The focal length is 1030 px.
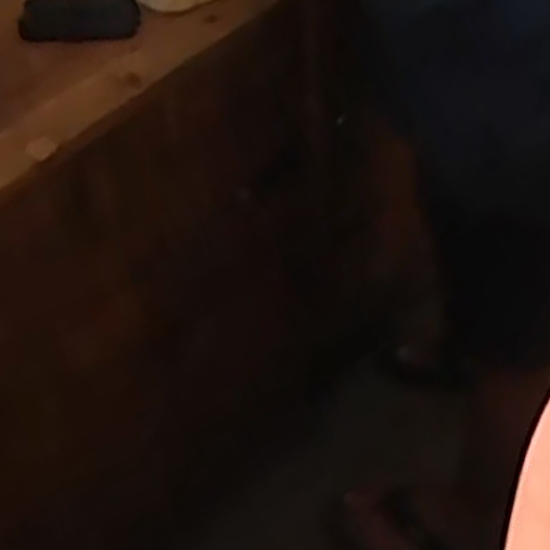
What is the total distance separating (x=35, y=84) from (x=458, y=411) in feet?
2.682

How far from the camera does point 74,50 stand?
3.234 ft

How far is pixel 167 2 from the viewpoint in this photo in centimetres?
101.0

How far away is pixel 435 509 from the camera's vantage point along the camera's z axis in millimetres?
1492

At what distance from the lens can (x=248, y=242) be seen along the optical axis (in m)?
1.247

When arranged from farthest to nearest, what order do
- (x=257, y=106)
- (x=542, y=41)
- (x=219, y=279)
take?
(x=219, y=279), (x=257, y=106), (x=542, y=41)

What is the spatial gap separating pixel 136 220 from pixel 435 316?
0.775 meters

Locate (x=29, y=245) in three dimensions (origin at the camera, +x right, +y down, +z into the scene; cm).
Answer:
(-22.2, -2.7, 93.6)

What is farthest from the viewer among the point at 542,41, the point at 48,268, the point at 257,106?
the point at 257,106

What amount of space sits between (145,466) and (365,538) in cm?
36.8

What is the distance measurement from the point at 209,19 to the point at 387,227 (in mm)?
511

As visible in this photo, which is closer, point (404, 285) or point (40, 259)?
point (40, 259)

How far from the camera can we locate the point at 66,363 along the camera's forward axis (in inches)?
43.66

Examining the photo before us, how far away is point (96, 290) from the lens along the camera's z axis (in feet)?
3.517

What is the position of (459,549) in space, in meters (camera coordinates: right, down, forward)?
(0.262, 0.388, 1.481)

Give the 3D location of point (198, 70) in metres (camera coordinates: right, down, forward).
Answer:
(-0.074, -0.198, 0.997)

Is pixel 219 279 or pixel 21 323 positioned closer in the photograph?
pixel 21 323

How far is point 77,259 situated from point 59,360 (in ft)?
0.469

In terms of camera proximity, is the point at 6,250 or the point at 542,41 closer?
the point at 542,41

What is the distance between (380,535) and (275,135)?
0.668 meters

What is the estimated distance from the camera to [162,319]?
47.66 inches

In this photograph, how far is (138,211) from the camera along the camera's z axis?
3.434ft

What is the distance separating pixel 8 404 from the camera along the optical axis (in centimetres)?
107.8
